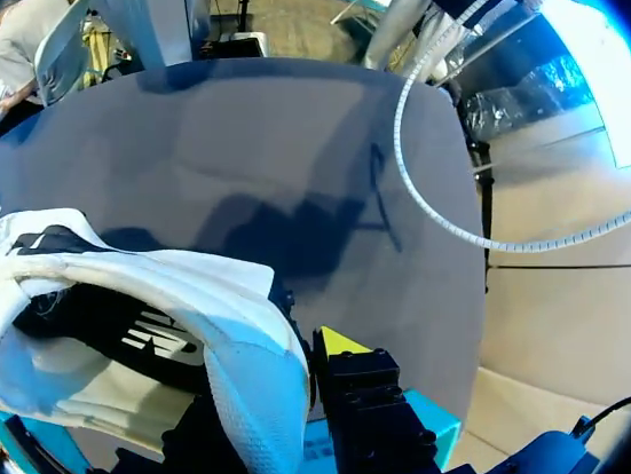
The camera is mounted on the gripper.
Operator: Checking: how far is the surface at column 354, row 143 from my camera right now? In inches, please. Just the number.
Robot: 14.9
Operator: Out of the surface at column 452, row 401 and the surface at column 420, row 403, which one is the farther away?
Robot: surface at column 452, row 401
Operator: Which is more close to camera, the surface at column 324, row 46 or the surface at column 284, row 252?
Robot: surface at column 284, row 252
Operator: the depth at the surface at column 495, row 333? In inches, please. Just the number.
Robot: 46.7
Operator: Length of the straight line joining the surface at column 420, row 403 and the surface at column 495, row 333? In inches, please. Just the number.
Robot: 53.9
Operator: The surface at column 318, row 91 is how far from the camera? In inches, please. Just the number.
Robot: 14.5
